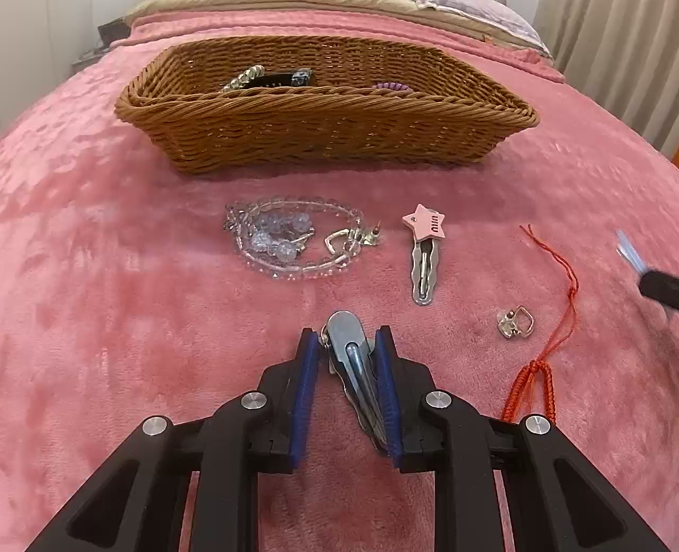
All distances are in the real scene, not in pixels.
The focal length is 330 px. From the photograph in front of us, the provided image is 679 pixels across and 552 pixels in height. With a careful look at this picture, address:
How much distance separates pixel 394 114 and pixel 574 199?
0.634 ft

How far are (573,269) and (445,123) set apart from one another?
12.5cm

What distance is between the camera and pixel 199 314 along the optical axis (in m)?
0.125

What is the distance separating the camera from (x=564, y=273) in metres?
0.168

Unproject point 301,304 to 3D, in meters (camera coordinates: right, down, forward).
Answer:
(-0.016, 0.012, 0.136)

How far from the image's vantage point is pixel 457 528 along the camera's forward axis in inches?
1.65

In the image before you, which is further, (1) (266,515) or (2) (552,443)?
(1) (266,515)

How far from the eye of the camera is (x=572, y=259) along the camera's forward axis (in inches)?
6.96

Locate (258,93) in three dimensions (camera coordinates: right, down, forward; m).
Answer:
(-0.041, -0.090, 0.142)

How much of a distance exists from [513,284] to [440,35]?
3.781 feet

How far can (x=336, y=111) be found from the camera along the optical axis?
0.154 m

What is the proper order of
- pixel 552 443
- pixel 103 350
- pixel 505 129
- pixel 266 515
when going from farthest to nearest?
pixel 505 129, pixel 103 350, pixel 266 515, pixel 552 443

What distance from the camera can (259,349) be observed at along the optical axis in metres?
0.120

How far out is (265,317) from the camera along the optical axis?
0.424ft

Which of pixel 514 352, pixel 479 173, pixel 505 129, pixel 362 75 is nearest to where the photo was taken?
pixel 514 352

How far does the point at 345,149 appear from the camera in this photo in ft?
0.647

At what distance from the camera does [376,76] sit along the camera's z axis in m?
0.292

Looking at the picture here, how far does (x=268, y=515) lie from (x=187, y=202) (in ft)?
0.521

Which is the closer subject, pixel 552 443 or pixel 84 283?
pixel 552 443

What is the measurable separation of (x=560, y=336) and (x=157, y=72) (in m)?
0.302

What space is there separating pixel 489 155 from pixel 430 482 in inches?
10.35

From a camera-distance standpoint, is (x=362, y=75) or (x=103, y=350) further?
(x=362, y=75)

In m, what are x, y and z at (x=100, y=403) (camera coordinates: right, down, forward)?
(-0.090, 0.049, 0.092)
